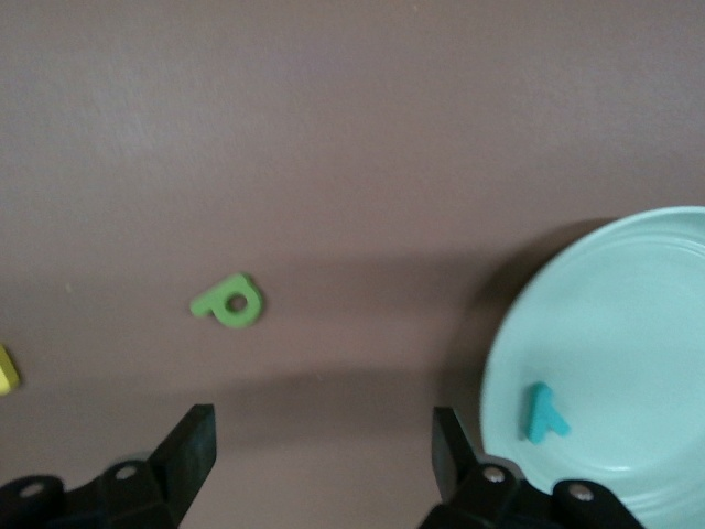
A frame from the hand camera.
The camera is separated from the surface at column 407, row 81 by 21.1 cm.
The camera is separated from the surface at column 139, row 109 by 20.3 cm.
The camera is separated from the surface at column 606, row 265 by 22.7 cm.
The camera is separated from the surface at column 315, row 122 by 21.1 cm.
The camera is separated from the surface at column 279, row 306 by 22.4 cm.
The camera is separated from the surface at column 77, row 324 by 21.8 cm.
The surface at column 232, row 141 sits 20.9 cm from the camera.
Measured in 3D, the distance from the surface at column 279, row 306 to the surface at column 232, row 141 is 8.6 cm.
